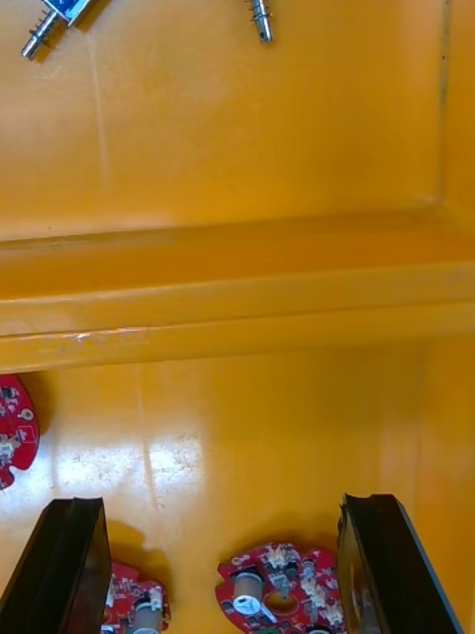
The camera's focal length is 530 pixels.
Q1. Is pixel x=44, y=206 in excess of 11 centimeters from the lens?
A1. Yes.

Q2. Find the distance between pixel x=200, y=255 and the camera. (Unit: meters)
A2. 0.203 meters.

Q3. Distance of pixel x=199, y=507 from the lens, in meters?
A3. 0.298 meters.

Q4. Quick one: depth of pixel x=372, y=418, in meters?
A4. 0.281 meters.

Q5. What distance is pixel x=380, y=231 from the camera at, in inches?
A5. 8.5 inches.

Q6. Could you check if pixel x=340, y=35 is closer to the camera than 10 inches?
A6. Yes.

